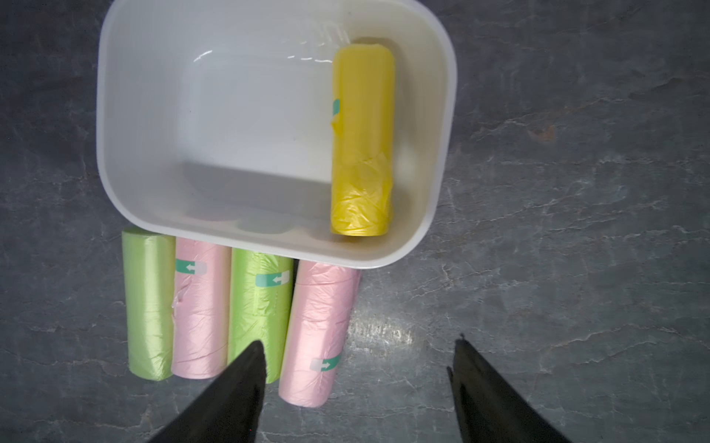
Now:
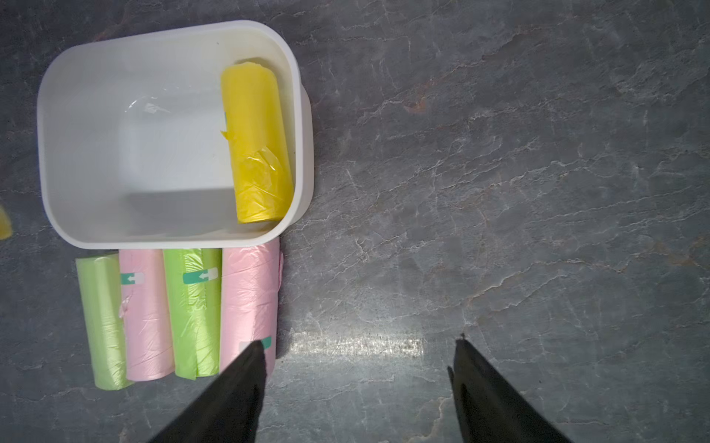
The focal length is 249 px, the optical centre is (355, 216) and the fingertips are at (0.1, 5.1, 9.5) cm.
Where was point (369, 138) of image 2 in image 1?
[481, 157]
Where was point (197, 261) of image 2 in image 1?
[273, 263]
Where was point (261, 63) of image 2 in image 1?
[390, 48]
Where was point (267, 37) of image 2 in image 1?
[425, 24]
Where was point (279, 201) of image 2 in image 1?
[385, 217]
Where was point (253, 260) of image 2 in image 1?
[340, 274]
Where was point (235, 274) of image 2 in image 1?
[317, 286]
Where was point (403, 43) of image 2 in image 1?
[544, 56]
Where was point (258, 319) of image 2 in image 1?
[334, 337]
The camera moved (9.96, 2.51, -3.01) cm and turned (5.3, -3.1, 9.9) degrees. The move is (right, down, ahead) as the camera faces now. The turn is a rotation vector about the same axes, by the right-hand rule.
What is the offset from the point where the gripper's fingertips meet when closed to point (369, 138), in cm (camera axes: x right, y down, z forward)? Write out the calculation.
Match in image 1: (481, 157)
Lens distortion: small
Without the rotation = (481, 157) rotated by (-5.3, 3.1, -9.9) degrees = (485, 158)
Disparity in x = 485 - 369 = 116 px
Pixels from centre = 485 - 355 = 130 px
Depth = (focal length · move right - pixels from centre · move ahead) / disparity = (249 · 9.96 - 130 · (-3.01)) / 116 = (2480.04 - (-391.3)) / 116 = 2871.34 / 116 = 24.8 cm
Right of the camera ≈ 1.4 cm
Down from the camera ≈ -7.3 cm
Offset = (right, down, depth) - fingertips = (1.4, -7.3, 24.8) - (0.1, 5.1, 9.5) = (1.3, -12.4, 15.3) cm
Is that point where the fingertips would close? no
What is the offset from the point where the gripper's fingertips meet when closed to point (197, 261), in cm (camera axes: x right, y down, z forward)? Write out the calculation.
Match in image 1: (273, 263)
Lens distortion: small
Without the rotation = (273, 263) rotated by (-5.3, 3.1, -9.9) degrees = (297, 299)
Disparity in x = 297 - 197 = 100 px
Pixels from centre = 297 - 355 = -58 px
Depth = (focal length · move right - pixels from centre · move ahead) / disparity = (249 · 9.96 - (-58) · (-3.01)) / 100 = (2480.04 - 174.58) / 100 = 2305.46 / 100 = 23.1 cm
Right of the camera ≈ -14.7 cm
Down from the camera ≈ 3.8 cm
Offset = (right, down, depth) - fingertips = (-14.7, 3.8, 23.1) - (0.1, 5.1, 9.5) = (-14.8, -1.3, 13.6) cm
Is that point where the fingertips would close? no
